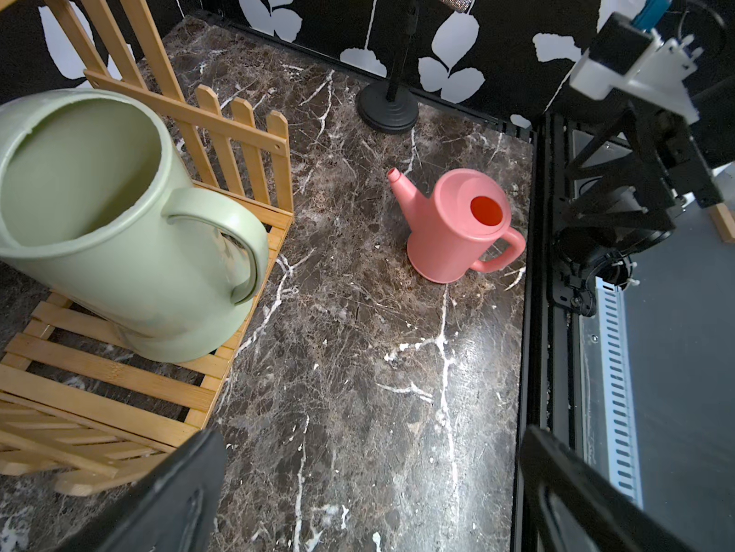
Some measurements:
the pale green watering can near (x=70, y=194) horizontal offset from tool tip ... left 20cm
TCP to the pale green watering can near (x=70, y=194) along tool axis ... 15cm
